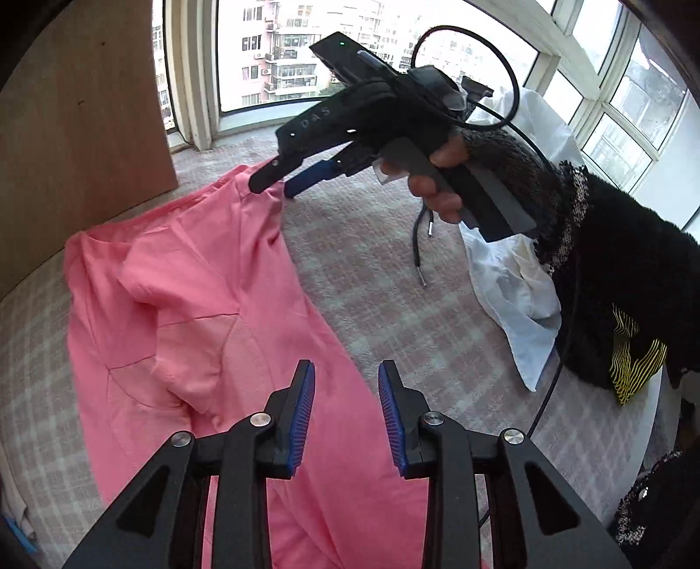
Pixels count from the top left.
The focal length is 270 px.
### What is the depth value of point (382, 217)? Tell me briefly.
Depth: 25.4 centimeters.

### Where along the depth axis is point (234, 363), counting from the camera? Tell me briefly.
Roughly 15.4 centimeters.

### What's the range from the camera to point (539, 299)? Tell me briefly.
19.7 centimeters from the camera.

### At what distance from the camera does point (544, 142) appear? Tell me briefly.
22.8 centimeters, roughly.

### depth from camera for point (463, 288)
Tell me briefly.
Approximately 22.7 centimeters.

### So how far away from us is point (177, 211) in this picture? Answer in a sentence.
Point (177, 211) sits about 21.5 centimeters away.

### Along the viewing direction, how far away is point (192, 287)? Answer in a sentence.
I'd estimate 16.6 centimeters.

